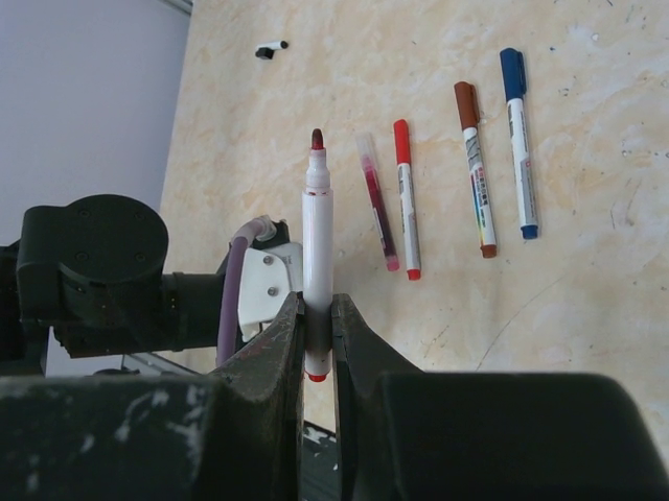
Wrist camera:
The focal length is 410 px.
In this photo, does pixel (56, 220) lie less than 10 cm from the point the shot was taken from?
no
In this photo, does pixel (332, 459) lie less than 45 cm from the point the shot was taken from?
yes
In this photo, does pixel (408, 99) lie less than 70 cm from the point the shot was taken from?
yes
